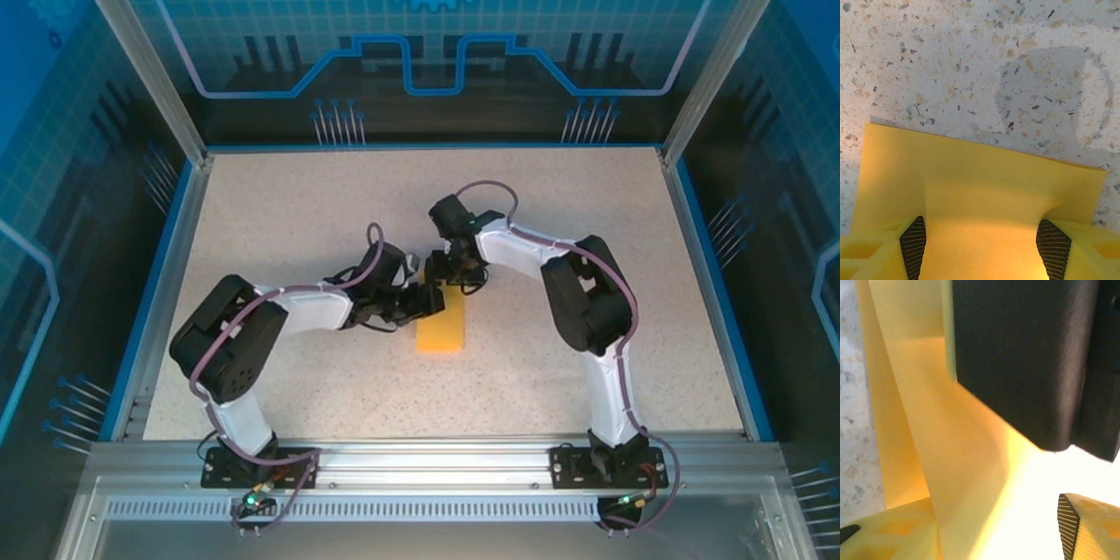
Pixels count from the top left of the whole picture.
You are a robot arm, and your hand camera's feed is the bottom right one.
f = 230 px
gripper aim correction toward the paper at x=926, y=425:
3.5 cm to the left, then 2.8 cm up
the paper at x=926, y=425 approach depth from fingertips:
1.5 cm
